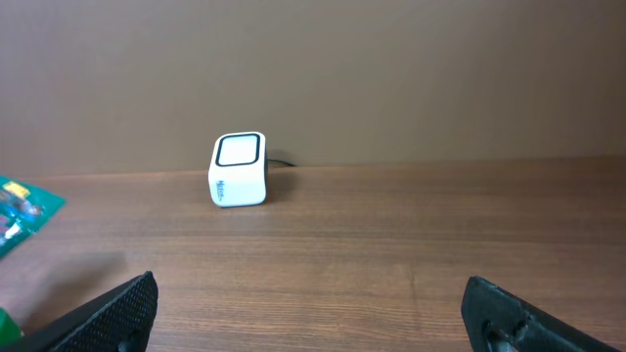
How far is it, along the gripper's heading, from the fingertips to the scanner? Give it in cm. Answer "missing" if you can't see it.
38.8

